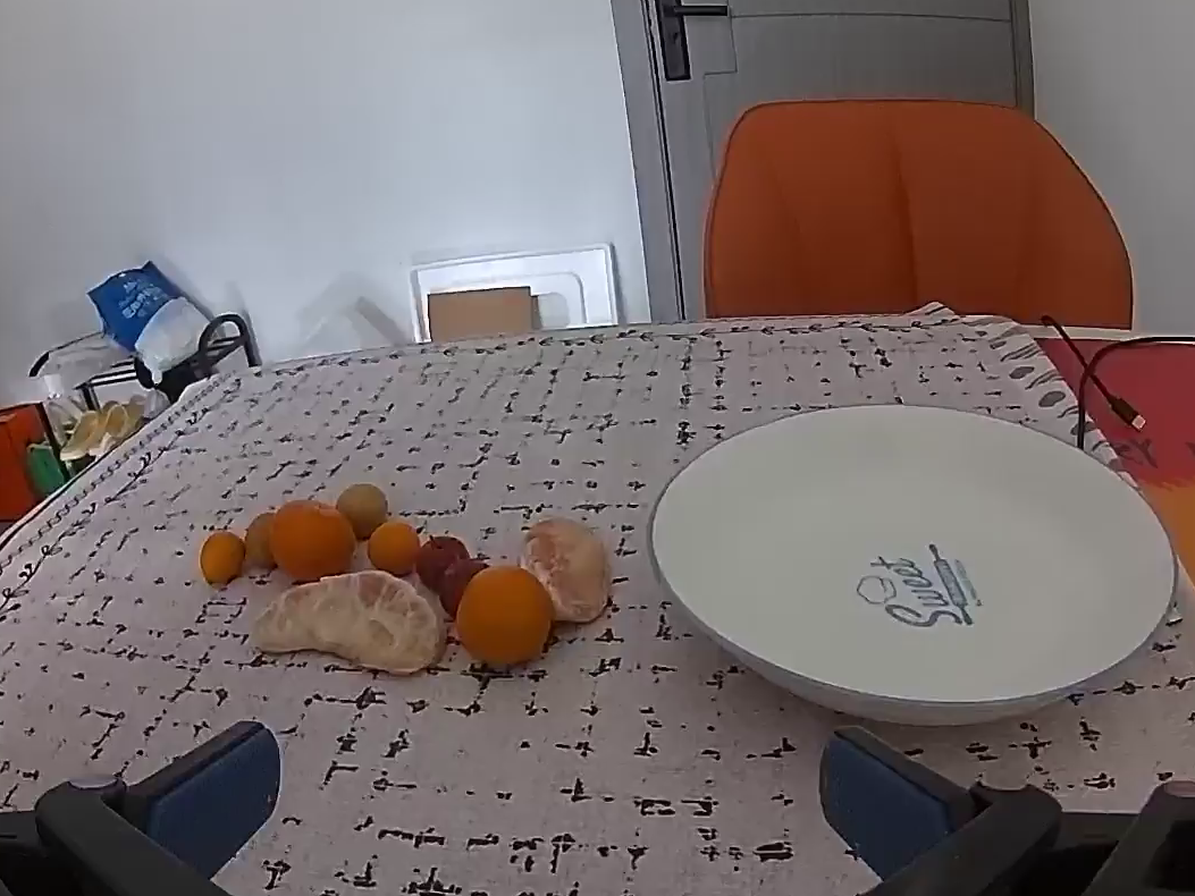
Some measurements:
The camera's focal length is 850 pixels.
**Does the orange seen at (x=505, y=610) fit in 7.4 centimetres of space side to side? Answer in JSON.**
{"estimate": true}

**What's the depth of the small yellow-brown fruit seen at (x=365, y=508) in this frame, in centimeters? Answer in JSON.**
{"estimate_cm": 41.7}

